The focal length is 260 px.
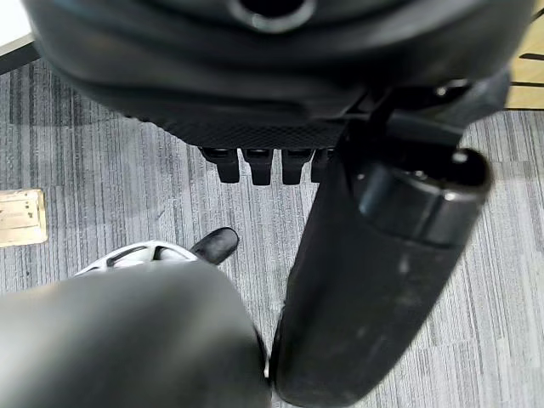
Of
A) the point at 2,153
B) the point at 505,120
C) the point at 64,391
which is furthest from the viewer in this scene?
the point at 505,120

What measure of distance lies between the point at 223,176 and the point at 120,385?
11.2 centimetres

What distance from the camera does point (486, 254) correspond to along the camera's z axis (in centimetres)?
75.4

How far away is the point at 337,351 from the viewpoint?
0.070 m

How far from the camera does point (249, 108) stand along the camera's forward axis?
2.14 inches

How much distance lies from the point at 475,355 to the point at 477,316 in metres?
0.104

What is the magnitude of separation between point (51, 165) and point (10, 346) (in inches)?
26.68

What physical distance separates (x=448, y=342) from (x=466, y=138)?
1.939ft

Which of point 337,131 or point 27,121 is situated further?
point 27,121

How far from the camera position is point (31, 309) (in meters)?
0.072

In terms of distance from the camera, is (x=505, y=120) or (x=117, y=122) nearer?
(x=117, y=122)

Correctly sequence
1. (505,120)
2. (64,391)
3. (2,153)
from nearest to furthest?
(64,391) → (2,153) → (505,120)

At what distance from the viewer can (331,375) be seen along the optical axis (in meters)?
0.075

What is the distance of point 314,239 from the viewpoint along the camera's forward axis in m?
0.064

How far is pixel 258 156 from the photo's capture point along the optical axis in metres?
0.123

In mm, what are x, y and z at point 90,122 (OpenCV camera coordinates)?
(-438, -202, 582)

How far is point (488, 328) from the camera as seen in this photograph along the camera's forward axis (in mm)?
727

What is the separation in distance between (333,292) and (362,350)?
1.9cm

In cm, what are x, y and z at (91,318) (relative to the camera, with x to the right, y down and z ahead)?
(-5.6, 3.1, 7.4)

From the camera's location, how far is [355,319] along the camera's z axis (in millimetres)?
63

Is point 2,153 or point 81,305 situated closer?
point 81,305

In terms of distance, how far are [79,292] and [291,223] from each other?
576mm

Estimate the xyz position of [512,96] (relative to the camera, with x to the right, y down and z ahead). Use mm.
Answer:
(580, -297, 660)
